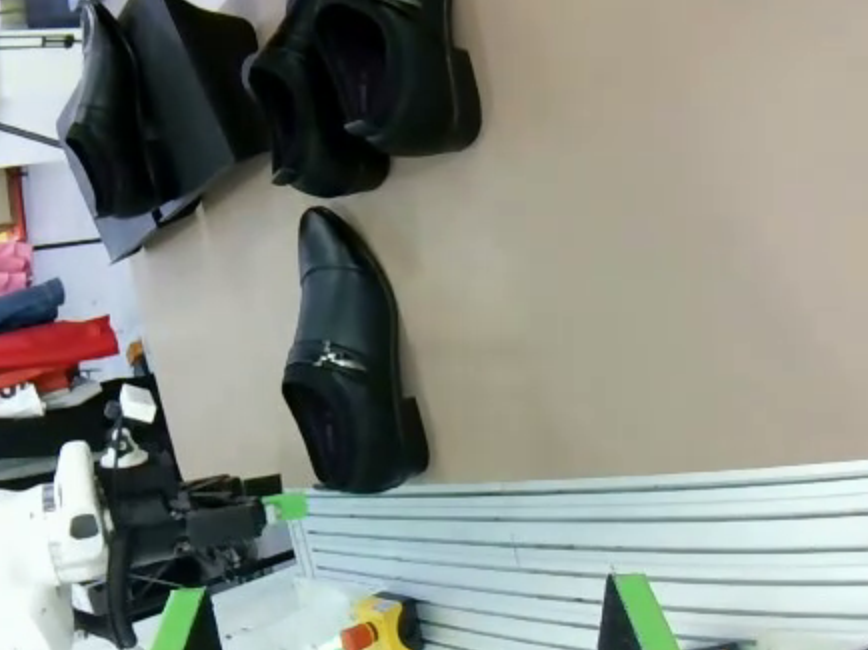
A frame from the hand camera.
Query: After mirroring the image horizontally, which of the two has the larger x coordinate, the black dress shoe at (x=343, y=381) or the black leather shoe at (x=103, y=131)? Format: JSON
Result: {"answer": "the black leather shoe"}
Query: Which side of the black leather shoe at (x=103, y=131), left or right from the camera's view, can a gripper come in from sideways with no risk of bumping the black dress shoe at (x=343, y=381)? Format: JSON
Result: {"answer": "left"}
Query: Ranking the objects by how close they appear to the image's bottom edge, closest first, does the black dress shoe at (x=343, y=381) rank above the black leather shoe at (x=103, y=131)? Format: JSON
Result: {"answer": "yes"}
